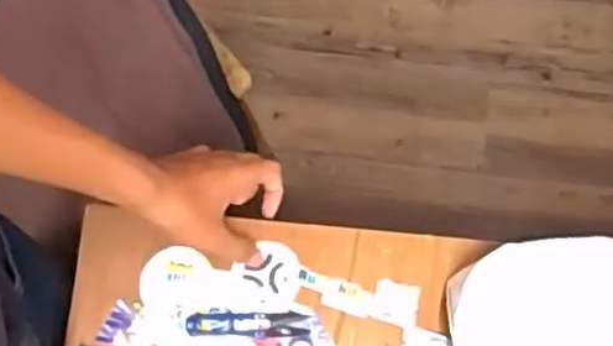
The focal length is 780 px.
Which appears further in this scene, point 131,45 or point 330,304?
point 131,45

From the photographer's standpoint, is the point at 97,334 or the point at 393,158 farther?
the point at 393,158

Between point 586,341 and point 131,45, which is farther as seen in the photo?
point 131,45

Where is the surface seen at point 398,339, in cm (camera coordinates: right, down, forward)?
(8.0, 14.5, 68.0)

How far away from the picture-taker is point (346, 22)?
5.202 ft

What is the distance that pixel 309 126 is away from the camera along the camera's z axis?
154.7 centimetres

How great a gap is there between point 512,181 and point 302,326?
0.951 metres

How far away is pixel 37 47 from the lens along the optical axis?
984 mm

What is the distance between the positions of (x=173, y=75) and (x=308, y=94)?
584mm

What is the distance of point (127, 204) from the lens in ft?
1.931

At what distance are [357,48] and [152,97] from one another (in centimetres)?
66.3

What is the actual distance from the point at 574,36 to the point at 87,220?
122.1 cm

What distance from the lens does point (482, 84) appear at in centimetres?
158.3

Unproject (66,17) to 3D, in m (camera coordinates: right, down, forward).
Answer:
(-0.304, -0.196, 0.988)

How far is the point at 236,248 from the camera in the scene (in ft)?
2.108

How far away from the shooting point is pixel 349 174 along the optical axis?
154.3 centimetres

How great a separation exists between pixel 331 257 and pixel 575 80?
1073mm

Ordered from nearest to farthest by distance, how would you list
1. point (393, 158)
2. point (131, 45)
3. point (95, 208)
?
1. point (95, 208)
2. point (131, 45)
3. point (393, 158)

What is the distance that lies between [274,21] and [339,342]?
102.3 centimetres

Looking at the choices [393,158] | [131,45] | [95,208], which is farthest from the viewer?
[393,158]

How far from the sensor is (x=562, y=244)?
2.165 feet

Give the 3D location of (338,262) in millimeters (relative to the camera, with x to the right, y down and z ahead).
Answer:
(28, 80, 695)

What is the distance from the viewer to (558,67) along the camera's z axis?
1.601 meters
